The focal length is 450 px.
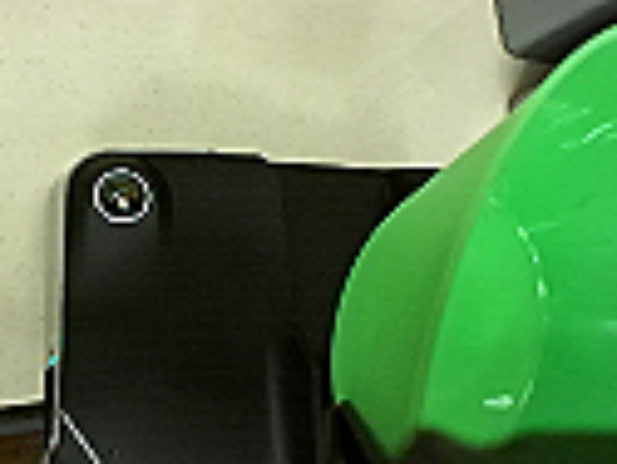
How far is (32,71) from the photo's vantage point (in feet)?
2.011

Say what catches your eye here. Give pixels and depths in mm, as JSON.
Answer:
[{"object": "green bowl", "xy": [535, 259], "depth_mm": 185}]

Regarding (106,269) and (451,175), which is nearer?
(451,175)

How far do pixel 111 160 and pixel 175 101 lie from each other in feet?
0.851

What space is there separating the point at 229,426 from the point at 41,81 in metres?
0.531

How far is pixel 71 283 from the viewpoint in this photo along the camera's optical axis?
0.403 meters

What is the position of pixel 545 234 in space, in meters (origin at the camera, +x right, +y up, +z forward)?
(0.092, -0.001, 0.181)

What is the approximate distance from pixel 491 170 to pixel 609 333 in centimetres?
10.7

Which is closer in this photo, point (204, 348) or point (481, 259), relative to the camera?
point (481, 259)

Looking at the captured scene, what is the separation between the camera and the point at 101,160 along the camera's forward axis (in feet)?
1.430

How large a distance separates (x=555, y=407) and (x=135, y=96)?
2.080 feet

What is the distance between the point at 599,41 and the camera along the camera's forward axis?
0.440ft

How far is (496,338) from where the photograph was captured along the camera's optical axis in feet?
0.577

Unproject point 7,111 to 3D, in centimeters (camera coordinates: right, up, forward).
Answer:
(-40.0, 16.1, 57.1)

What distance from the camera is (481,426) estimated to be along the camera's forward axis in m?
0.173

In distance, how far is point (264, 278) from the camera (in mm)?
469

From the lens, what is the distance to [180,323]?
42.7 centimetres

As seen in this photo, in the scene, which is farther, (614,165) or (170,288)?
(170,288)
